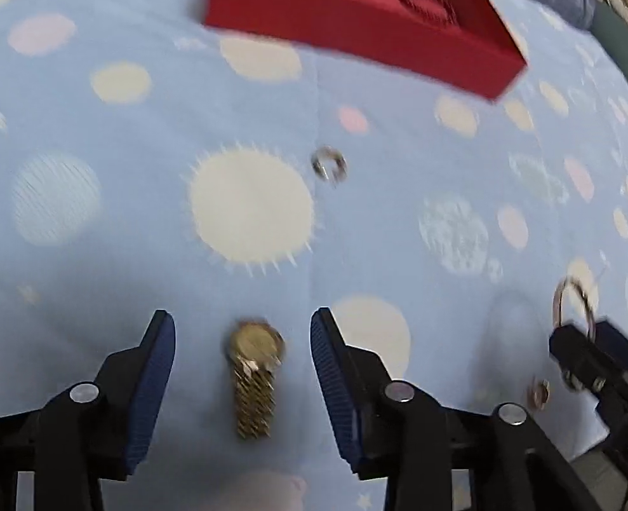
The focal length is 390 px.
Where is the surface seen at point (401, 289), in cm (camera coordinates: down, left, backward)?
(1.8, -4.5, -19.5)

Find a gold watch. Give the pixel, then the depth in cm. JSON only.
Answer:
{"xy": [253, 375], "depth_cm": 15.3}

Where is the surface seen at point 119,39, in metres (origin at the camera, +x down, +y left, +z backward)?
(-0.135, 0.118, -0.194)

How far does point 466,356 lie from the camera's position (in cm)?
19.5

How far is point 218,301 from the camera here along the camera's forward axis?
6.42 inches

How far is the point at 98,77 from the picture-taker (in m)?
0.180

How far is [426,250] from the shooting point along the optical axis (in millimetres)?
209

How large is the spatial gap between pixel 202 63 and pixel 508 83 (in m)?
0.234

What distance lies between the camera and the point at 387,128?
0.763 feet

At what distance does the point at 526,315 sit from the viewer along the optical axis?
22.0cm

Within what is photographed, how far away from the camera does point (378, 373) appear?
0.307 ft

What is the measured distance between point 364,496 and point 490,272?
0.466ft

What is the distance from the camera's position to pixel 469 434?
0.079m

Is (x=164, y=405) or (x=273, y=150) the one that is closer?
(x=164, y=405)

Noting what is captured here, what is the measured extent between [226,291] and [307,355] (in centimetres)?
4.5

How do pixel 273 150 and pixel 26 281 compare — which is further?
pixel 273 150

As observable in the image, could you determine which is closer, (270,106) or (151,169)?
(151,169)

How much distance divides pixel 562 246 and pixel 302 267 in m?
0.211
